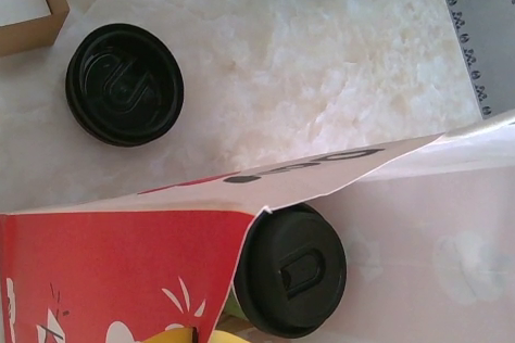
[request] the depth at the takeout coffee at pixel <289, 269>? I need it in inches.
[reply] 10.1in
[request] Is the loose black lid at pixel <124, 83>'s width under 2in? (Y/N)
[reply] N
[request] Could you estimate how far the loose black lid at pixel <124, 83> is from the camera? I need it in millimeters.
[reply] 333mm
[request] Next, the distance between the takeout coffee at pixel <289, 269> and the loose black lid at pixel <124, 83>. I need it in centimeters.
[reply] 19.0cm
